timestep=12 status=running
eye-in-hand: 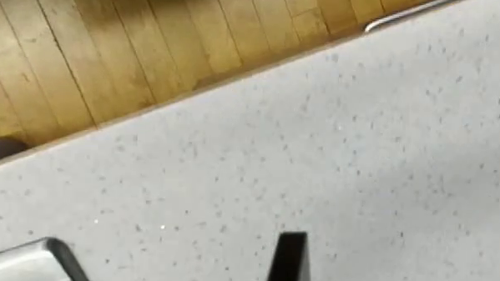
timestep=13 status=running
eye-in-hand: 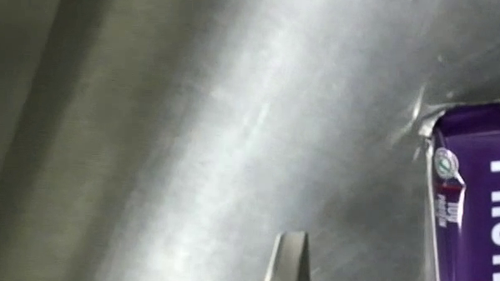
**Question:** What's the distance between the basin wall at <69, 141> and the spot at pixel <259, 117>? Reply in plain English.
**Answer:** Roughly 5.3 cm.

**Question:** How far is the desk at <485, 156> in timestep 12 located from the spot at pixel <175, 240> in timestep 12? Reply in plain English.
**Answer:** roughly 18.2 cm

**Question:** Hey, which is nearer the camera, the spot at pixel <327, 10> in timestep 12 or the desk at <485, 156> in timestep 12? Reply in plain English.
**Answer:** the desk at <485, 156> in timestep 12

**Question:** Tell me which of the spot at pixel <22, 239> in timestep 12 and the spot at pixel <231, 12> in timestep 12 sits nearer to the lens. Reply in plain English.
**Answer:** The spot at pixel <22, 239> in timestep 12 is the nearer one.

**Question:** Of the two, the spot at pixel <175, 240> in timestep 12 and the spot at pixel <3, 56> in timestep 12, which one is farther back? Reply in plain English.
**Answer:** The spot at pixel <3, 56> in timestep 12 is the farther one.

